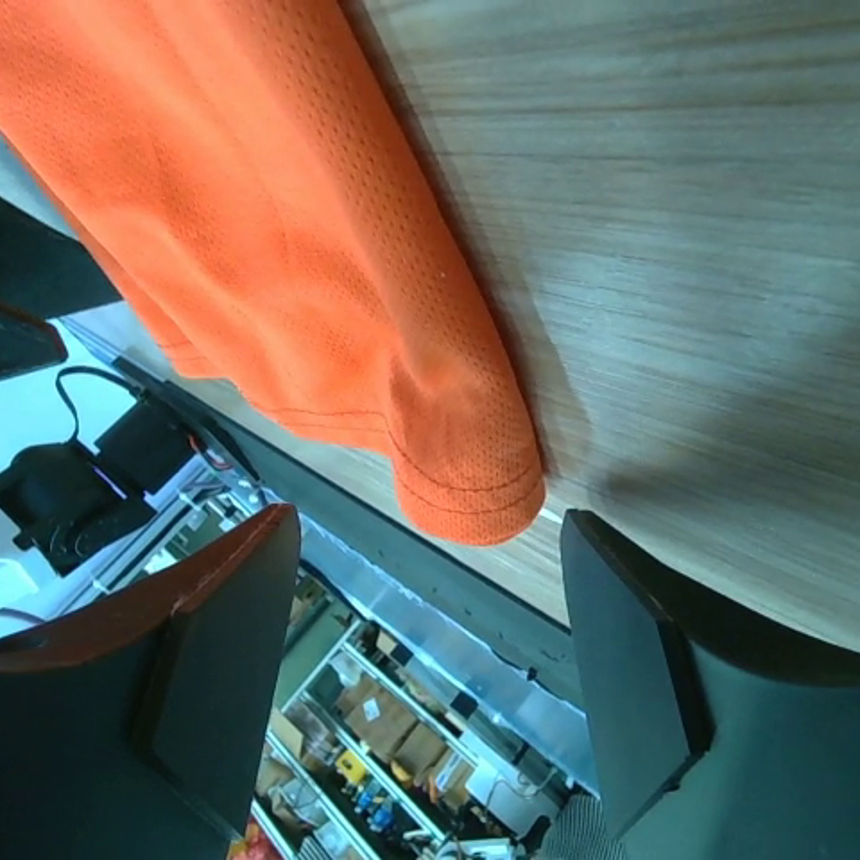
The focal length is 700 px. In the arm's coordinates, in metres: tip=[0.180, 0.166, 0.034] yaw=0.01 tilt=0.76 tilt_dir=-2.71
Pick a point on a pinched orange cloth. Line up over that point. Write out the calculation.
Pinched orange cloth: at (215, 142)
Spot straight below the gripper: (430, 510)
Offset right in the image ≈ -0.066 m
Offset up in the image ≈ 0.048 m
Image right, in the arm's axes = (cos(yaw), sin(yaw)) = (cos(0.01), sin(0.01)) = (1.000, 0.010)
Image up, in the arm's axes = (-sin(yaw), cos(yaw)) = (-0.010, 1.000)
Move = offset right × image right + offset up × image up = -0.066 × (1.000, 0.010) + 0.048 × (-0.010, 1.000) = (-0.066, 0.047) m
Target = tip + move = (0.180, 0.166) + (-0.066, 0.047) = (0.114, 0.213) m
Length of the move = √((-0.066)² + 0.047²) = 0.081 m
Lined up before the move (within 0.02 m)? 0.081 ≥ 0.02, so no
